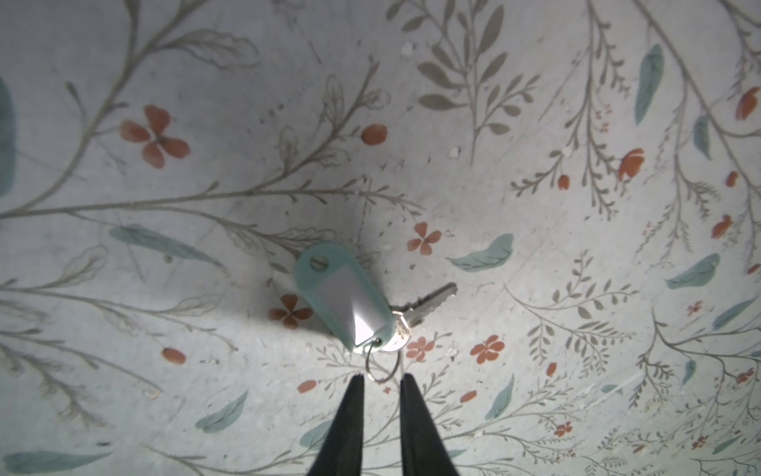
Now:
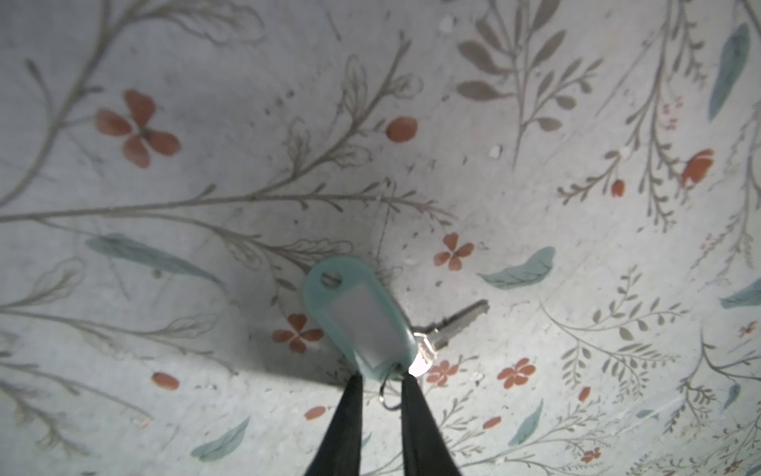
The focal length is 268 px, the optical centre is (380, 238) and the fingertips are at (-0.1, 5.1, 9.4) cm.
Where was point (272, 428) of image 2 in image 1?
[268, 400]
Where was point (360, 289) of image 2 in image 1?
[344, 272]
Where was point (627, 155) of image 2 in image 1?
[569, 154]
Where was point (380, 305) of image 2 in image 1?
[362, 286]
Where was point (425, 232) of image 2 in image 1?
[398, 221]
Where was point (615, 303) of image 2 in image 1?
[571, 284]
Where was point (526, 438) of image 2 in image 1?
[501, 412]
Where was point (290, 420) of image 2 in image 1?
[284, 393]
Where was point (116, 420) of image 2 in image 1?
[130, 393]
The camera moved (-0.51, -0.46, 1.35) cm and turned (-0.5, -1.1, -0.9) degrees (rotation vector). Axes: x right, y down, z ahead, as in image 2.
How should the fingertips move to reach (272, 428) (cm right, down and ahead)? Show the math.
Match in image 1: (268, 400)
Lens distortion: small
With the camera's turn undone = (268, 400) rotated by (0.5, 1.1, 0.9) degrees = (272, 394)
Disparity in y = 394 − 428 = -34 px
Pixels from centre = 394 − 238 = 156 px
Depth = (focal length × move down − pixels from centre × move ahead) ÷ disparity = (268 × (-0.46) − 156 × 1.35) ÷ (-34) = (-123.28 − 210.6) ÷ (-34) = -333.88 ÷ (-34) = 9.8 cm
Right of the camera ≈ -4.0 cm
Down from the camera ≈ 6.5 cm
From the fingertips = (right, down, depth) − fingertips = (-4.0, 6.5, 9.8) − (-0.1, 5.1, 9.4) = (-3.9, 1.4, 0.4) cm
Is that point where the fingertips would close? maybe
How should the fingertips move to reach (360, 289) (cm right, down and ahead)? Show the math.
Match in image 1: (344, 272)
Lens distortion: small
With the camera's turn undone = (344, 272) rotated by (0.5, 1.1, 0.9) degrees = (349, 269)
Disparity in y = 269 − 289 = -20 px
Pixels from centre = 269 − 238 = 31 px
Depth = (focal length × move down − pixels from centre × move ahead) ÷ disparity = (268 × (-0.46) − 31 × 1.35) ÷ (-20) = (-123.28 − 41.85) ÷ (-20) = -165.13 ÷ (-20) = 8.3 cm
Right of the camera = (x − centre x) × depth ÷ focal length = (360 − 380) × 8.3 ÷ 268 = -0.6 cm
Down from the camera = (y − centre y) × depth ÷ focal length = (289 − 238) × 8.3 ÷ 268 = 1.6 cm
From the fingertips = (right, down, depth) − fingertips = (-0.6, 1.6, 8.3) − (-0.1, 5.1, 9.4) = (-0.5, -3.5, -1.1) cm
Is that point where the fingertips would close? no
